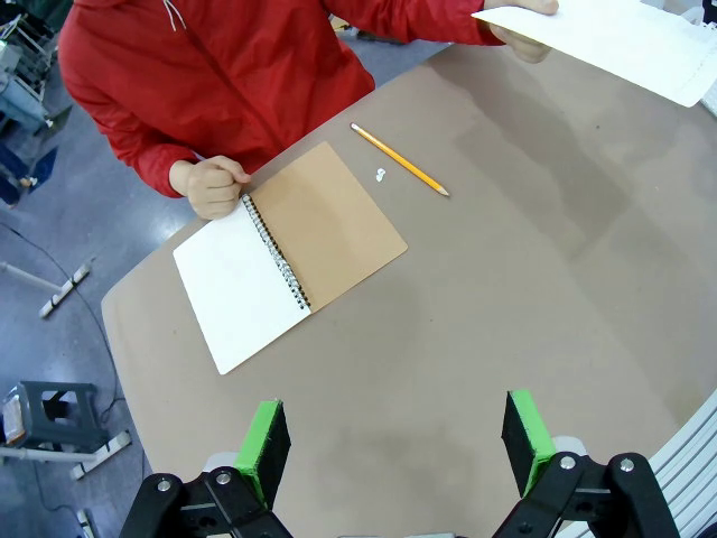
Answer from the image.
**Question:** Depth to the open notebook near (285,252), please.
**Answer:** Maybe 0.511 m.

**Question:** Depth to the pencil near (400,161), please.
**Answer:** Maybe 0.501 m.

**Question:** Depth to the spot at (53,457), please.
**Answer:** Maybe 1.156 m.

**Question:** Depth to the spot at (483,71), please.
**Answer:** Maybe 0.522 m.

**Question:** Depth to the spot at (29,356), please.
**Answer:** Maybe 1.794 m.

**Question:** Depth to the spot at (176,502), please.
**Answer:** Maybe 0.084 m.

